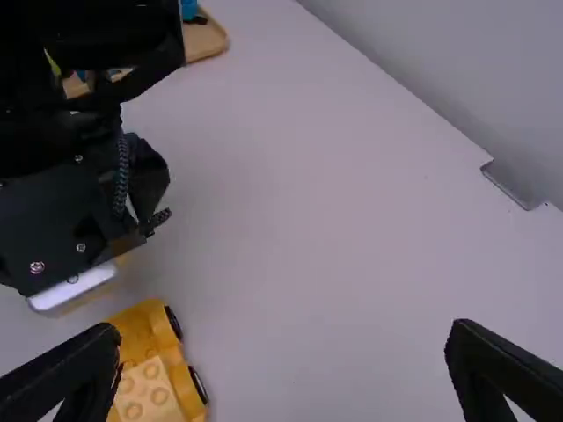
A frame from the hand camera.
Q1. The wheeled build at (150,387) — depth?
A1. 208 mm

Q2. Please tell me the depth of the surface at (439,40) as seen from the camera.
A2. 404 mm

Q3. Roughly how far is the surface at (439,40) from the wheeled build at (150,387) in the actual scene?
A3. 454 mm

Q4. Would you say the surface at (345,12) lies more than 300 mm from where the camera is? (yes/no)
A4. yes

Q5. In this picture, how far from the camera is the surface at (474,367)?
A5. 82 mm

Q6. Answer this for the image: the surface at (20,220) closer to the camera than the surface at (435,262)? (yes/no)
A6. yes

